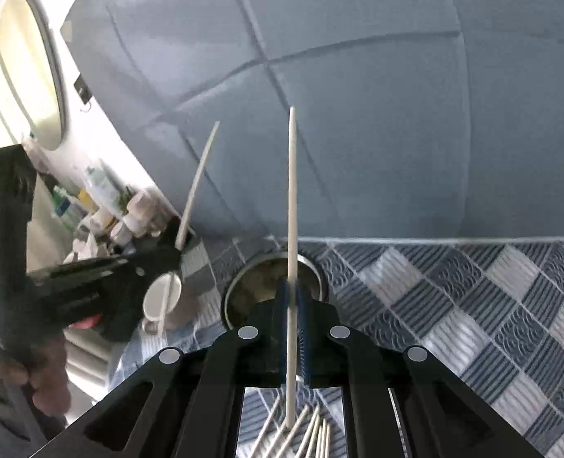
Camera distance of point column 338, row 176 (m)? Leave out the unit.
0.33

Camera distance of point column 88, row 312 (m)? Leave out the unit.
0.09

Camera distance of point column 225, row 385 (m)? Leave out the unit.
0.05

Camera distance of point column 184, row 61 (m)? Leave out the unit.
0.26

